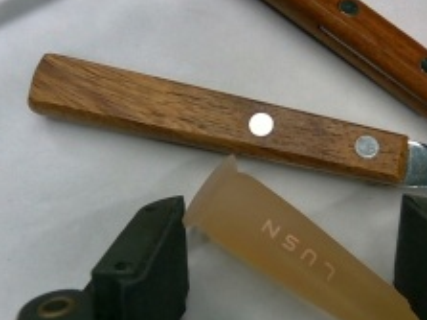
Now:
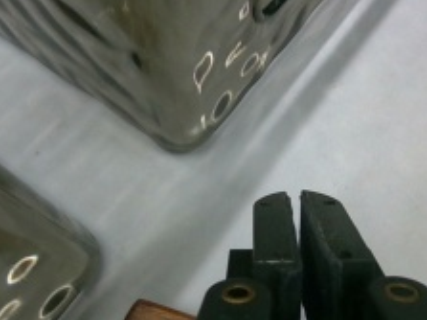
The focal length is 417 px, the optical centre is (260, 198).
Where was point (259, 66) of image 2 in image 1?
out of view
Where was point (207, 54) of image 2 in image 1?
out of view
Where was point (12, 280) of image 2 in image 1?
out of view
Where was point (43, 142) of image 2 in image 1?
out of view
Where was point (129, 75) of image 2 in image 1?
out of view
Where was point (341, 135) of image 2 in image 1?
out of view
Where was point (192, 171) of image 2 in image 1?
out of view
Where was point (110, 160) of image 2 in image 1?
out of view
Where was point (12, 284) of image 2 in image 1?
out of view
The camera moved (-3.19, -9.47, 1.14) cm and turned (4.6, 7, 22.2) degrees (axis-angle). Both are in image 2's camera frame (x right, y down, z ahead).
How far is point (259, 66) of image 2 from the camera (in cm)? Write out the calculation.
In image 1: out of view, so can't triangulate
Depth ≈ 13.7 cm
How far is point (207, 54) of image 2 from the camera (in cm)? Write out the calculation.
In image 1: out of view, so can't triangulate
Depth ≈ 10.0 cm
